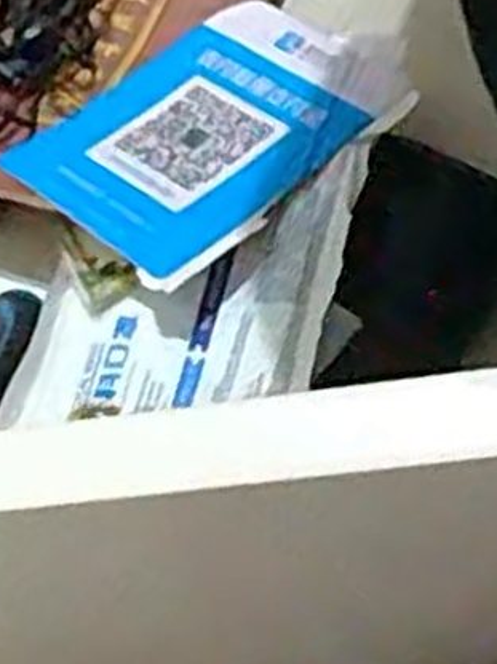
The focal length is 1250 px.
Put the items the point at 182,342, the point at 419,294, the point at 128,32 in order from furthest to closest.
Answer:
the point at 128,32, the point at 419,294, the point at 182,342

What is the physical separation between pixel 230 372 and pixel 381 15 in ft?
0.75

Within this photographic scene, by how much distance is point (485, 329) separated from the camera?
1.764 feet

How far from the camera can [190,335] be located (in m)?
0.50

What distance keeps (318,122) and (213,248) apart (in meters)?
0.08

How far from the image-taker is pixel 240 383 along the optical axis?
0.48 meters

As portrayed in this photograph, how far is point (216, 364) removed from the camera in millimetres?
486

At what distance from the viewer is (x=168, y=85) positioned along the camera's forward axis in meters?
0.58

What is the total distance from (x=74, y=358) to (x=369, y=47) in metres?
0.20

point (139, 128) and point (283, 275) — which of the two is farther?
point (139, 128)

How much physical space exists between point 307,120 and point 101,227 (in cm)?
10.0

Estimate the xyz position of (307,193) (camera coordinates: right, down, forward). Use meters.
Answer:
(0.024, -0.056, 0.523)

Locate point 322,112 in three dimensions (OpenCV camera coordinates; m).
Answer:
(0.032, -0.092, 0.546)

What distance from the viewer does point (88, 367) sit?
1.655ft

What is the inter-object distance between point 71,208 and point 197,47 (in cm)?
11.1

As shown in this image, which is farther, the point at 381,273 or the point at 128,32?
the point at 128,32

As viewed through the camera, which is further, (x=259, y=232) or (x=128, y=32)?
(x=128, y=32)

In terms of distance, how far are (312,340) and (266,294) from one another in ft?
0.10

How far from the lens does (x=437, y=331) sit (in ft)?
1.77

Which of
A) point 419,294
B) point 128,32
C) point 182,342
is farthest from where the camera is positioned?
point 128,32

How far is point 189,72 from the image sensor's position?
1.904 ft

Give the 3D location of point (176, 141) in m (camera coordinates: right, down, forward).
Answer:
(-0.030, -0.081, 0.552)

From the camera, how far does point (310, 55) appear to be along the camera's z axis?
1.884 ft
